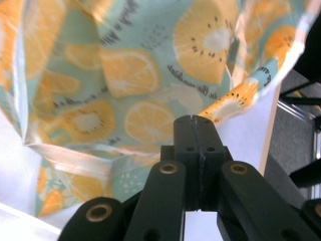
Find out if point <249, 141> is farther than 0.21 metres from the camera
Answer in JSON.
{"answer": true}
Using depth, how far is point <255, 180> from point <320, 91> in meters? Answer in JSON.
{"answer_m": 1.90}
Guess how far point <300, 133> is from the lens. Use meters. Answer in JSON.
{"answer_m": 1.36}
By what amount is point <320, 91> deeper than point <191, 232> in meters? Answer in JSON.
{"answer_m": 1.28}
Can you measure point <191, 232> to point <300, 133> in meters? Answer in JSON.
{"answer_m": 1.39}
